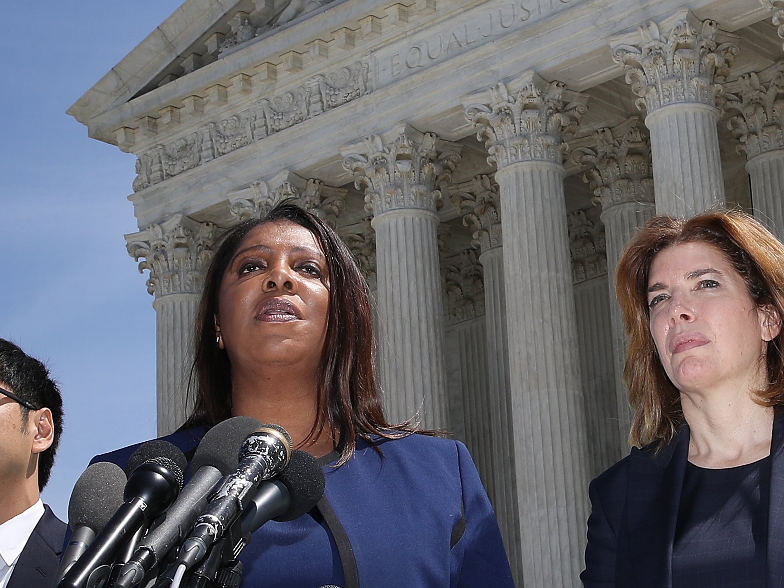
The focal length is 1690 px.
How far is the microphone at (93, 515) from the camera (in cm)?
349.4
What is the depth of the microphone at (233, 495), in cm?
350.6
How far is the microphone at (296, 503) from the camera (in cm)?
384.0
